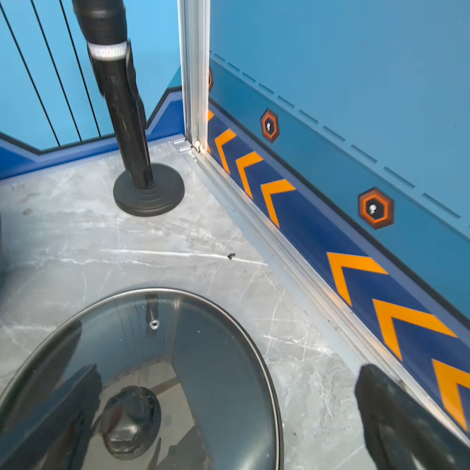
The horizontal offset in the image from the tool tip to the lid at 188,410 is 4.0 centimetres to the left.
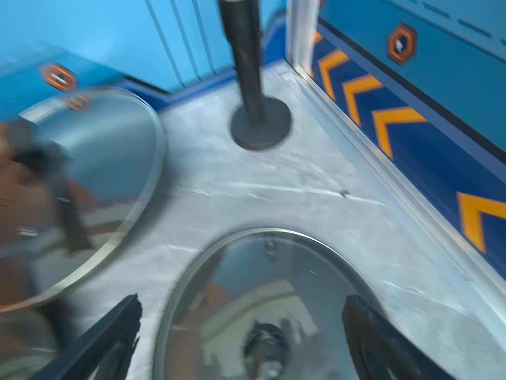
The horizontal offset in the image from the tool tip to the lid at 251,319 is 1.0 centimetres to the right.
